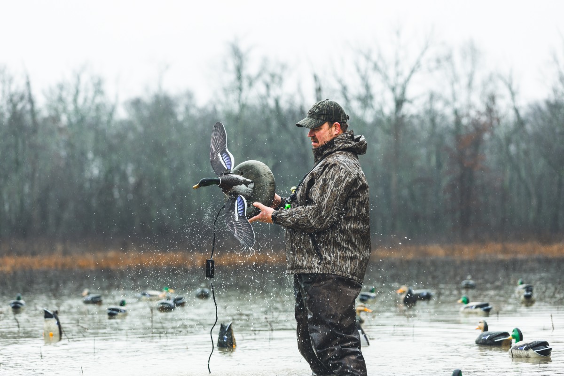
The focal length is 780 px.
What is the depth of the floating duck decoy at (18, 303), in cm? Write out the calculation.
Edges: (22, 299), (12, 310)
Real span ≈ 27.8 cm
Span in the image = √((22 − 12)² + (310 − 299)²) = 15 px
Depth = focal length × real span ÷ span in the image = 780 × 27.8 ÷ 15 = 1445.6 cm
